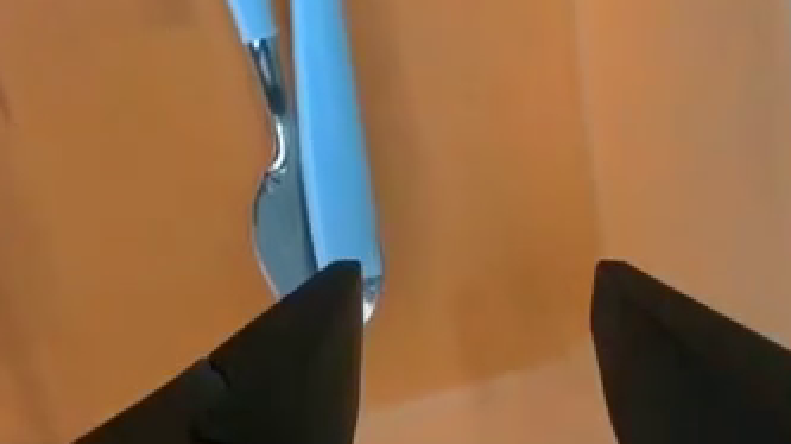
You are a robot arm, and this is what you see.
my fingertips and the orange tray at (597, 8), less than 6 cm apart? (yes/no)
no

